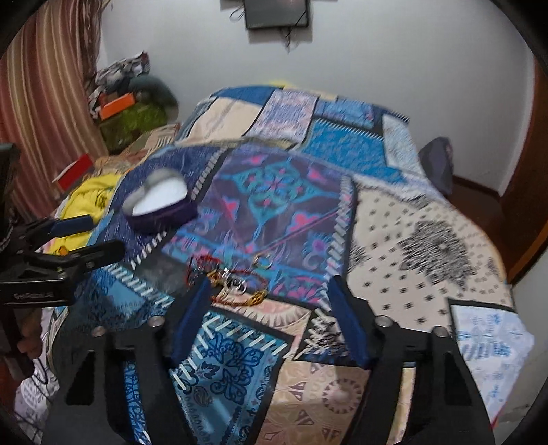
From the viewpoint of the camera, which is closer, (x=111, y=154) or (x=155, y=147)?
(x=155, y=147)

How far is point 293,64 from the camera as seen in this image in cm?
104.6

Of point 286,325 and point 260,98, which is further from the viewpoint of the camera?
point 260,98

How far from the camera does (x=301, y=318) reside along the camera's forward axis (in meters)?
0.168

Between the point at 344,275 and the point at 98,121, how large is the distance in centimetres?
186.4

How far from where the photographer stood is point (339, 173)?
0.975 feet

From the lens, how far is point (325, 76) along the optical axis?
1.051 m

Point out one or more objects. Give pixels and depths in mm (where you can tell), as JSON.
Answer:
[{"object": "striped curtain", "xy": [41, 102]}, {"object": "jewelry", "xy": [233, 282], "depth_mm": 196}, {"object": "dark bag", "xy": [438, 164], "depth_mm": 964}, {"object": "single ring", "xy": [262, 262]}]

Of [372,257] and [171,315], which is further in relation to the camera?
[372,257]

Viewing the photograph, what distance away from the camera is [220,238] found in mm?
232

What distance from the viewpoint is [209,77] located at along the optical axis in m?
1.217

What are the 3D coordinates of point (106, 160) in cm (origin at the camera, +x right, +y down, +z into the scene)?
(-80.2, -33.1, 79.2)

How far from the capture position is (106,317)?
5.94 inches

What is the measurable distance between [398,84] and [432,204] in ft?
4.145

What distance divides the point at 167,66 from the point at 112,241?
1765 millimetres

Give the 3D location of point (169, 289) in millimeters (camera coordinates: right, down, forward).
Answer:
(-95, 62, 185)

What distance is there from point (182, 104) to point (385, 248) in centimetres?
177.7

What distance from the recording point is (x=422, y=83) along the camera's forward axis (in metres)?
0.828
